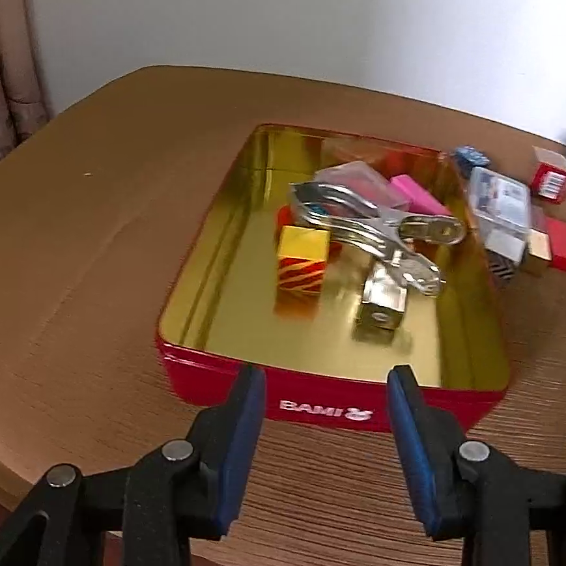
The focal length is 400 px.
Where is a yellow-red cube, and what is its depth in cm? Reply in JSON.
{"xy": [303, 264], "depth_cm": 26.0}
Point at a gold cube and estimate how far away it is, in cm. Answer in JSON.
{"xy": [381, 316], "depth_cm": 26.1}
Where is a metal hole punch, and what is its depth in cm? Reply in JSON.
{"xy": [371, 225], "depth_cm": 28.0}
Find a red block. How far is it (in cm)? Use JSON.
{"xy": [563, 251], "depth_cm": 31.7}
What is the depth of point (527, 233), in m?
0.298
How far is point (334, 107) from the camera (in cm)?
49.5
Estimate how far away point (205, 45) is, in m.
0.574
